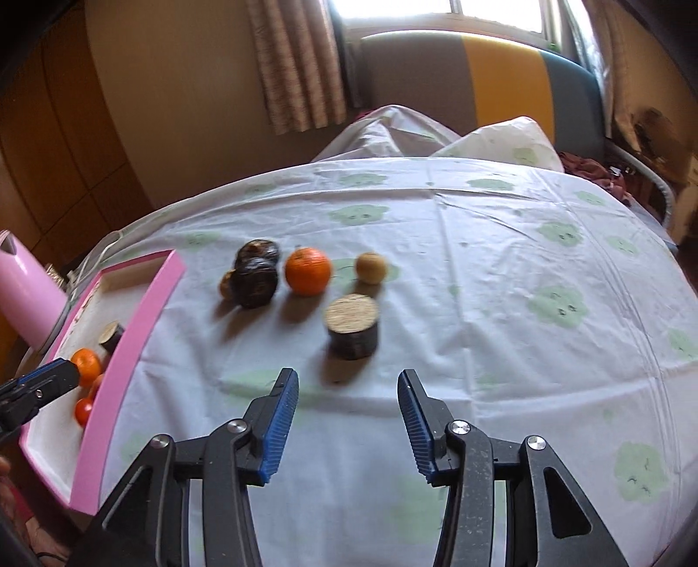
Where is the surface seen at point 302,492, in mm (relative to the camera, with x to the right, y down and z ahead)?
(-24, 101, 117)

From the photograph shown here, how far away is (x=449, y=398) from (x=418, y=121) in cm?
72.1

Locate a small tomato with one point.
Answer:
(83,411)

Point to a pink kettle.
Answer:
(24, 301)

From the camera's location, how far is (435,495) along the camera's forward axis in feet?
0.346

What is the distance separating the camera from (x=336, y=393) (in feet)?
0.514

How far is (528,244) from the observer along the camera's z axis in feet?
0.711

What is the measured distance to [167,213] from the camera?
394mm

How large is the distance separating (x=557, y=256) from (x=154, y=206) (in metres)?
2.017

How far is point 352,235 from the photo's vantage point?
0.265 metres

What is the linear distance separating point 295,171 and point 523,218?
0.342 meters

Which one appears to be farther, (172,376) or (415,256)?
(415,256)

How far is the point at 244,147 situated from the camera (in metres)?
1.103

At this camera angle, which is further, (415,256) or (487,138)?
(487,138)

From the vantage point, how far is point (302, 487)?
119 mm

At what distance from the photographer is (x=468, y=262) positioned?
215mm

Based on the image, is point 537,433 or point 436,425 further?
point 537,433

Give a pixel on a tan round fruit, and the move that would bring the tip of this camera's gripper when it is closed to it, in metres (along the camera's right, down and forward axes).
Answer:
[371,267], offset (0.018, -0.065, 0.075)

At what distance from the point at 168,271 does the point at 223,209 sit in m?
0.161

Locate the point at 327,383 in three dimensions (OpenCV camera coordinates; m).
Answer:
(-0.012, 0.049, 0.162)
